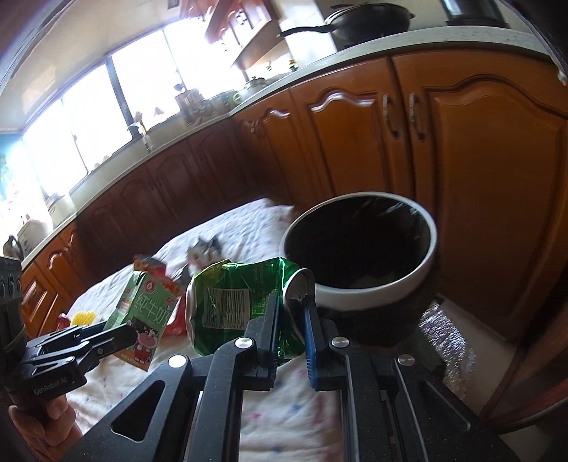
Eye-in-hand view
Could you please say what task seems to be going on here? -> Clearing rubbish into a bin
What distance separates the crushed green can at (241, 302) from the camera? I need it in mm. -> 138 millimeters
how far away is the spot at (429, 231) from the crushed green can at (241, 302)
I need it in mm. -> 222 millimeters
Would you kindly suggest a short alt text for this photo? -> Robot grippers tidying a kitchen table
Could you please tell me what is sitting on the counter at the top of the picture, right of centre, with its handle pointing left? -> It is a dark frying pan.
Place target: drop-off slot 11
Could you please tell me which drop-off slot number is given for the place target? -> The place target is drop-off slot 11.
